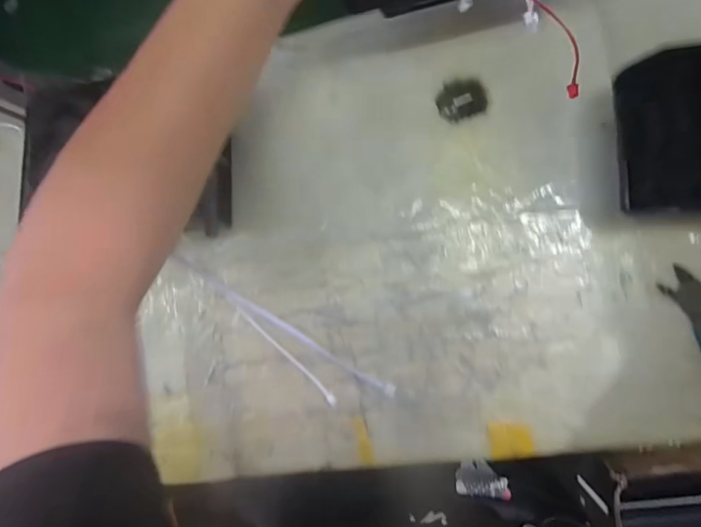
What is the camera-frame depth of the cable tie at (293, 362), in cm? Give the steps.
Edges: (239, 306), (336, 405)
Real span across the view ≈ 13.4 cm
Span in the image = √((336 − 239)² + (405 − 306)²) = 139 px
Focal length ≈ 400 px
Distance from the camera = focal length × real span ÷ span in the image = 400 × 13.4 ÷ 139 = 38.6 cm
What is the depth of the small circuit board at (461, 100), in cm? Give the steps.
Edges: (437, 108), (485, 89)
Real span across the view ≈ 4.8 cm
Span in the image = √((485 − 437)² + (108 − 89)²) = 52 px
Distance from the camera = focal length × real span ÷ span in the image = 400 × 4.8 ÷ 52 = 36.9 cm
